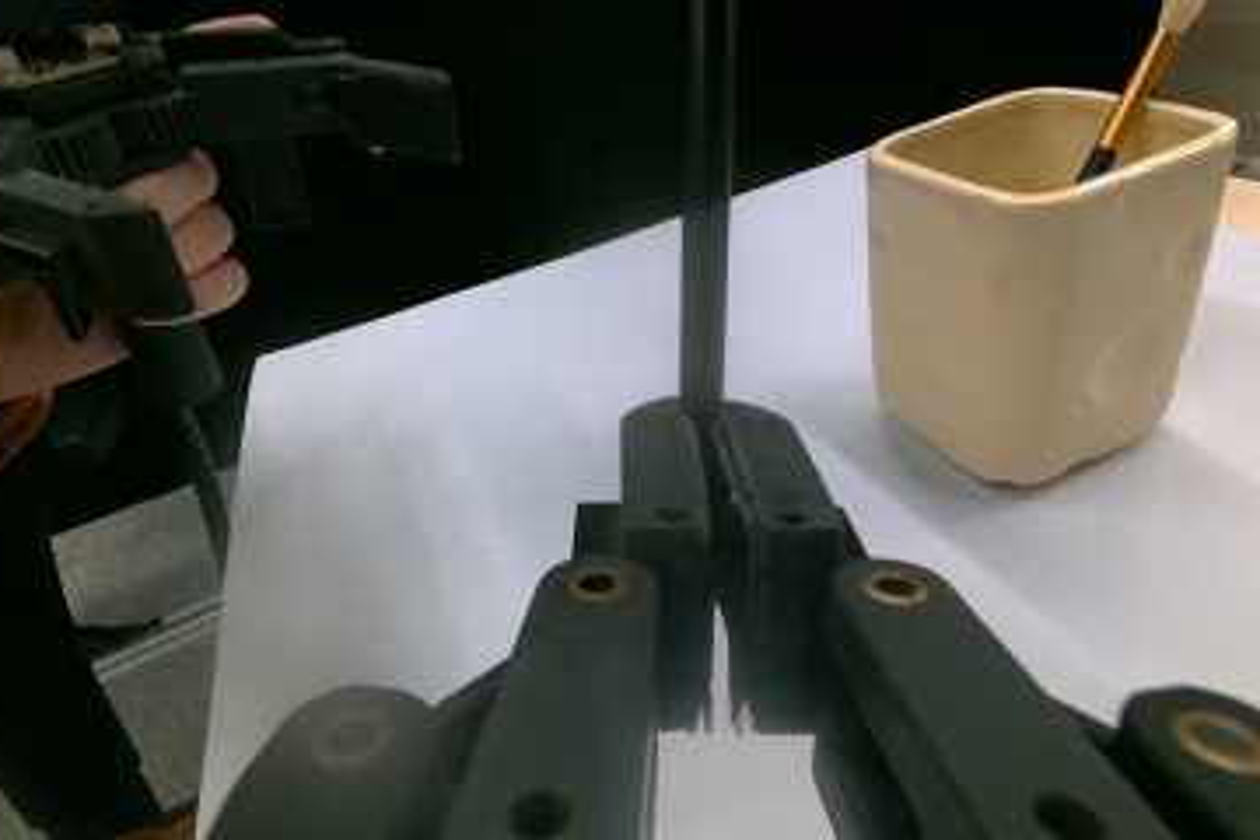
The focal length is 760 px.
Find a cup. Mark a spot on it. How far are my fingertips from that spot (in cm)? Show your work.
Where the fingertips would meet: pixel (692, 477), depth ≈ 11.2 cm
Cup: pixel (1037, 271), depth ≈ 21.3 cm
Ahead = object depth - fingertip depth = 21.3 - 11.2 = 10.1 cm
Right of the fingertips ≈ 10.6 cm
Down from the fingertips ≈ -5.1 cm
Straight-line distance = sqrt(ahead^2 + right^2 + down^2) = sqrt(10.1^2 + 10.6^2 + (-5.1)^2) = 15.5 cm
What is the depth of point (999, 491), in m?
0.268
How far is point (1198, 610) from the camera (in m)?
0.216
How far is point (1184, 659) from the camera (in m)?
0.205
